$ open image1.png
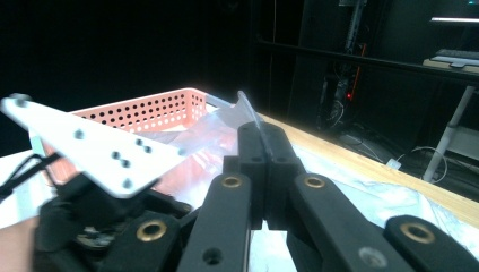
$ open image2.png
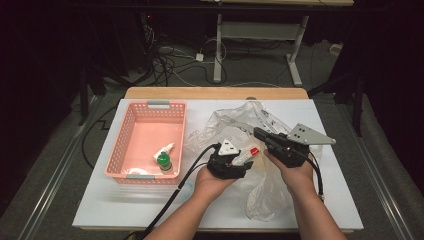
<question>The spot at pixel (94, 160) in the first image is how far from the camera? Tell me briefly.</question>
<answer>About 13.9 cm.</answer>
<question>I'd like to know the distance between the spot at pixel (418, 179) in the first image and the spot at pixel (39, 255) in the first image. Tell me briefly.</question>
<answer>Roughly 51.4 cm in a straight line.</answer>
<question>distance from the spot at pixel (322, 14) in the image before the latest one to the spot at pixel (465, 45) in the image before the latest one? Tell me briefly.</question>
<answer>About 83.6 cm apart.</answer>
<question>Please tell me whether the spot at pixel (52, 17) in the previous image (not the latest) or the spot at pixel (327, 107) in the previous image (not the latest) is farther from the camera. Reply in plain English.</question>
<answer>Probably the spot at pixel (327, 107) in the previous image (not the latest).</answer>
